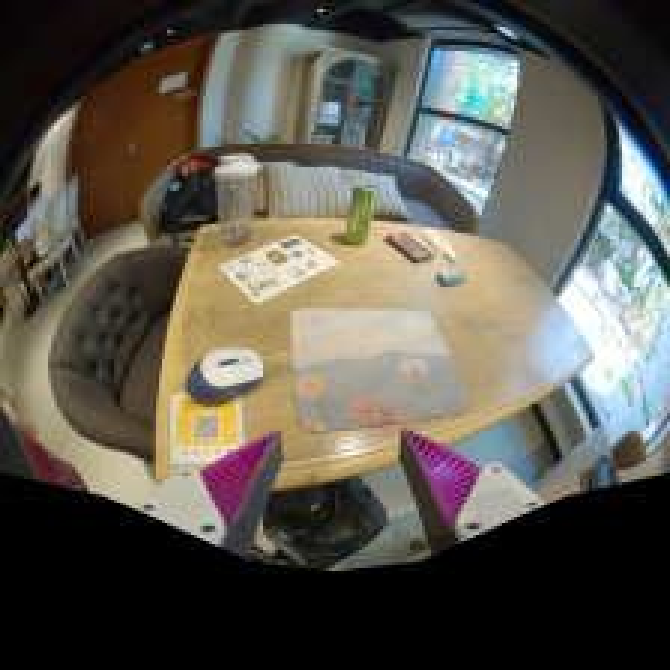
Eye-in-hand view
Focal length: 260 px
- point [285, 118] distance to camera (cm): 203.2
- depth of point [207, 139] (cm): 193.6
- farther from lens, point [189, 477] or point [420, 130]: point [420, 130]
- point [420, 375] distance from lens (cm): 38.2
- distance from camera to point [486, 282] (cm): 61.7
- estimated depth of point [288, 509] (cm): 68.0
